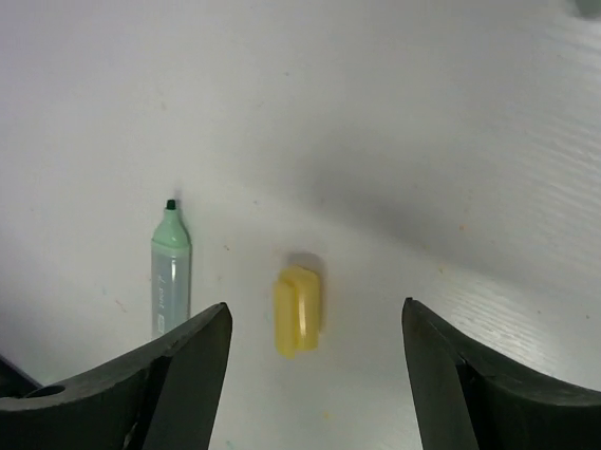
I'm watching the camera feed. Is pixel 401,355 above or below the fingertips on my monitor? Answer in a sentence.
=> In the camera image, pixel 401,355 is below the fingertips.
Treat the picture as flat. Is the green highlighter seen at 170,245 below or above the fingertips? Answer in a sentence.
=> In the picture, the green highlighter seen at 170,245 is above the fingertips.
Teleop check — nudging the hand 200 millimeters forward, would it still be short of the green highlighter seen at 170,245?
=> no
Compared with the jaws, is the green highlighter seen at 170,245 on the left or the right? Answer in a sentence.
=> In this image, the green highlighter seen at 170,245 sits on the gripper's left.
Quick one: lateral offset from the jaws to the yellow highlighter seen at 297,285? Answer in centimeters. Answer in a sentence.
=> The side offset from the fingertips to the yellow highlighter seen at 297,285 works out to 1.1 centimeters to the left.
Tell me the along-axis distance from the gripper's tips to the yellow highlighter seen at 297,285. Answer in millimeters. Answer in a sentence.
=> In the gripper's forward direction, the gap from the tips to the yellow highlighter seen at 297,285 measures 39 millimeters.
